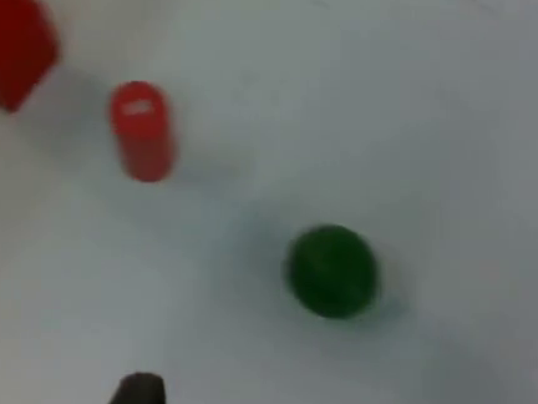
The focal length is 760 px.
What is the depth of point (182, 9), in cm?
44.3
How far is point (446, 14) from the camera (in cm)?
44.2
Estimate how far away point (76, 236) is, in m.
0.396
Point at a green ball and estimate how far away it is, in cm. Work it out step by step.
Location: (331, 264)
Opposite edges: (299, 237), (368, 307)
Size in the image = √((368 - 299)² + (307 - 237)²) = 98 px
Actual size ≈ 4.5 cm
Depth = focal length · actual size / size in the image = 760 · 4.5 / 98 = 34.9 cm
